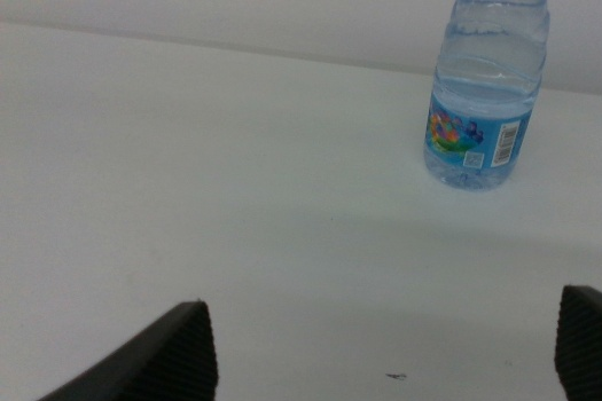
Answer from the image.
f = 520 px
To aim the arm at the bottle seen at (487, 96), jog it seventy-two millimetres right and twenty-four millimetres up.
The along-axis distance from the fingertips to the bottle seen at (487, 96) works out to two hundred forty millimetres.
